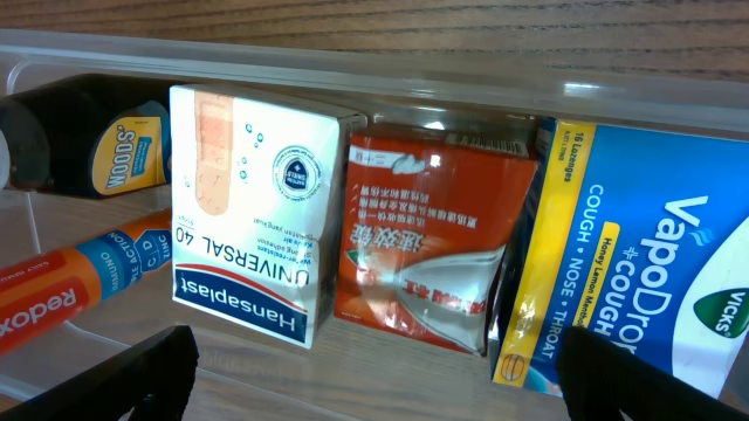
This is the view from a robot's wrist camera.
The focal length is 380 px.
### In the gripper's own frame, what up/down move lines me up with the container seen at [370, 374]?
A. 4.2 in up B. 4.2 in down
B

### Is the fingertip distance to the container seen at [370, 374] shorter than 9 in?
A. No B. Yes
B

